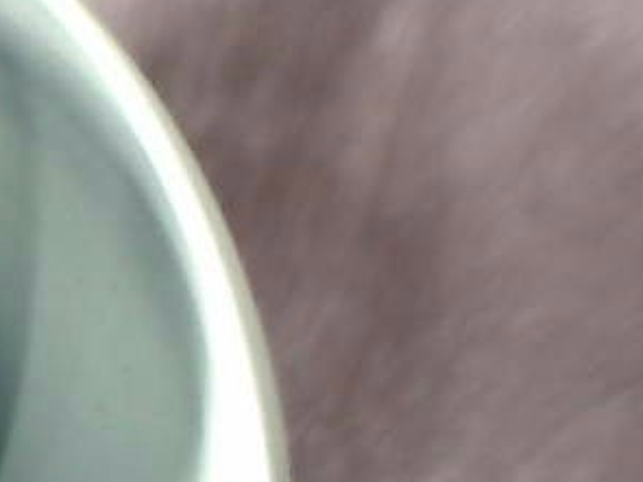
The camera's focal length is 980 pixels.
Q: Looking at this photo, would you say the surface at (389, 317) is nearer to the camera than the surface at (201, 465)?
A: No
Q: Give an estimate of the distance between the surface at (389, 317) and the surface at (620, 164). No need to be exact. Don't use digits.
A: Six centimetres
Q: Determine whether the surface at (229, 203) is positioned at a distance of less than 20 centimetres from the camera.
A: No
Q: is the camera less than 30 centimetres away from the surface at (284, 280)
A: Yes
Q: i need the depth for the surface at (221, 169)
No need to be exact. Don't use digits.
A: Twenty-six centimetres
